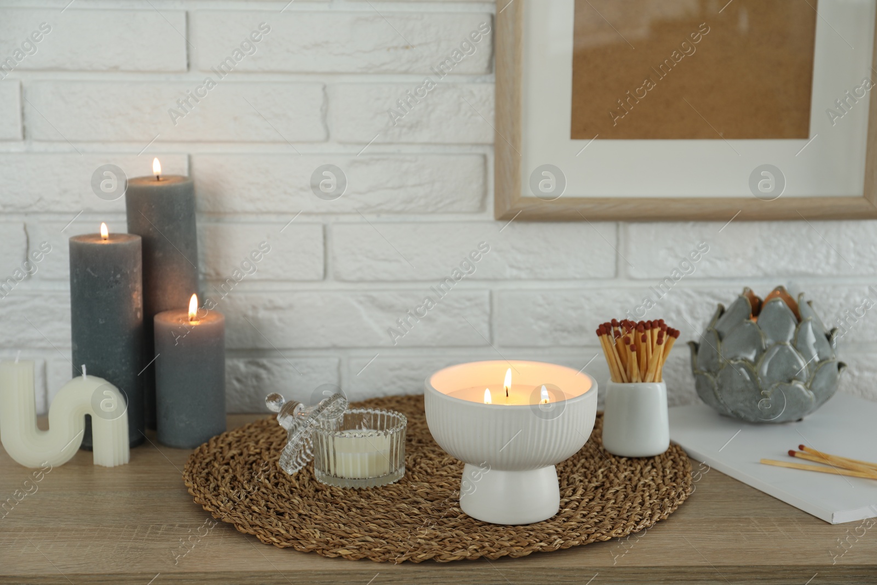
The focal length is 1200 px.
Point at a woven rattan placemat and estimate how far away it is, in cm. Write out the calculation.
Pixel: (422, 497)
Edge pixels: (191, 490), (682, 501)
Apparent span = sqrt((682 - 191)^2 + (501 - 490)^2) = 491 px
Real span: about 36.4 cm
Depth = focal length * real span / apparent span = 1200 * 36.4 / 491 = 89.0 cm
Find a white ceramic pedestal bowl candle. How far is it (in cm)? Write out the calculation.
Pixel: (511, 432)
Edge pixels: (507, 362), (514, 523)
Apparent span = sqrt((514 - 507)^2 + (523 - 362)^2) = 161 px
Real span: about 11.5 cm
Depth = focal length * real span / apparent span = 1200 * 11.5 / 161 = 85.7 cm
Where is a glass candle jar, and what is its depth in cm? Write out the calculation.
Pixel: (360, 449)
Edge pixels: (314, 460), (404, 437)
Apparent span = sqrt((404 - 314)^2 + (460 - 437)^2) = 93 px
Real span: about 7.2 cm
Depth = focal length * real span / apparent span = 1200 * 7.2 / 93 = 92.9 cm
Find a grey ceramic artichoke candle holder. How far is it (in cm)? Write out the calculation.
Pixel: (766, 359)
Edge pixels: (692, 362), (844, 364)
Apparent span = sqrt((844 - 692)^2 + (364 - 362)^2) = 152 px
Real span: about 12.8 cm
Depth = focal length * real span / apparent span = 1200 * 12.8 / 152 = 101.1 cm
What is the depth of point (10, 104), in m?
1.053
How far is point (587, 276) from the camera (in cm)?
111.9
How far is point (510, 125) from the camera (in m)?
1.069
